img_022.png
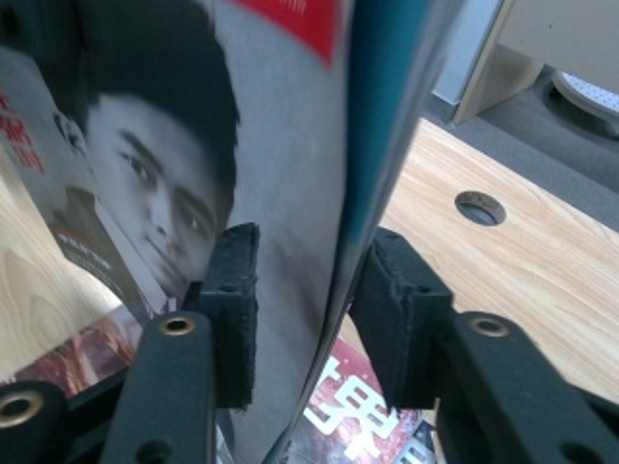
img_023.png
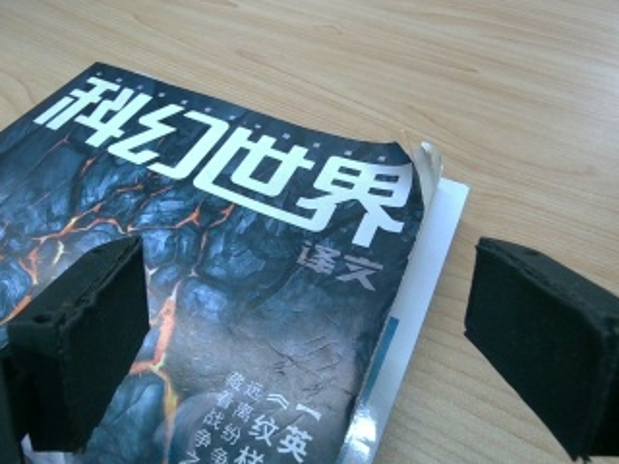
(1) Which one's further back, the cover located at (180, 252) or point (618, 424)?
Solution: The cover located at (180, 252).
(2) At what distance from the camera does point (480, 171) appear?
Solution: 21.8 cm.
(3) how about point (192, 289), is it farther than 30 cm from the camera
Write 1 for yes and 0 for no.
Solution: 0
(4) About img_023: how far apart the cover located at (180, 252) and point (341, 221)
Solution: 5.9 cm.
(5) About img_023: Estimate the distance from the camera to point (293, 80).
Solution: 25.3 cm.
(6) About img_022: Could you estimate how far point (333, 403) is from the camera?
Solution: 24.4 cm.
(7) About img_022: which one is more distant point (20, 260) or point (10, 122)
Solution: Point (20, 260).
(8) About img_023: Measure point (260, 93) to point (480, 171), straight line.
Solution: 12.7 cm.
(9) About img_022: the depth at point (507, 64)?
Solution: 161.5 cm.
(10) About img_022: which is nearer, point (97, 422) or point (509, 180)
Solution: Point (97, 422).
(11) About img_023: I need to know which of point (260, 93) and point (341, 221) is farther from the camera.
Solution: Point (260, 93).
